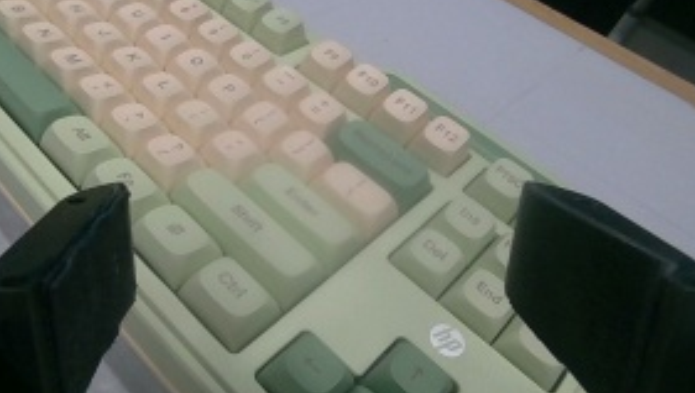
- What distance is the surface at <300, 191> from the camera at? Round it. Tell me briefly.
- Close to 17 cm.
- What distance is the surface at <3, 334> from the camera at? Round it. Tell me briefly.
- Close to 6 cm.
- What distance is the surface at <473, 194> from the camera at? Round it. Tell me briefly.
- Close to 19 cm.
